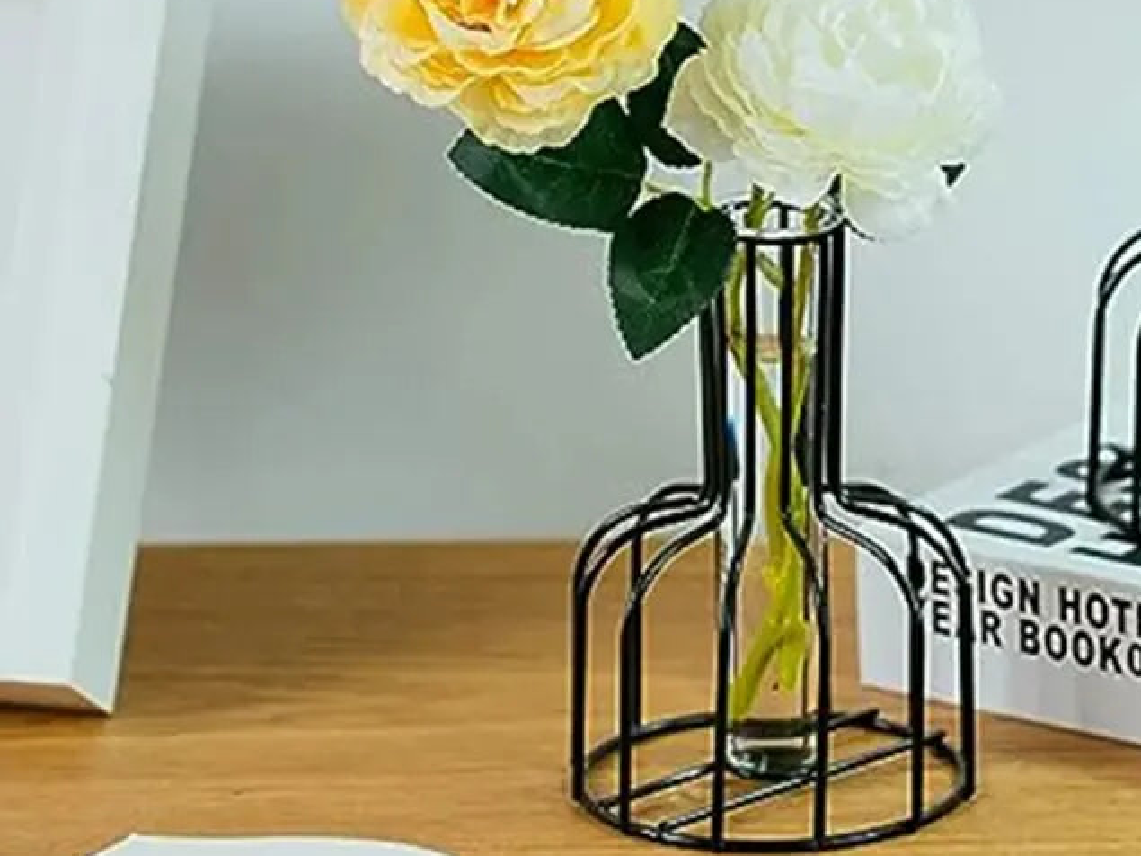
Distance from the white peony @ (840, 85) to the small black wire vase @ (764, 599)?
0.18 m

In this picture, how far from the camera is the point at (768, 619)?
1.67 m

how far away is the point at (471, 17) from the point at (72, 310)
0.23 m

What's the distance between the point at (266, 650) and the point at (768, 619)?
0.19 m

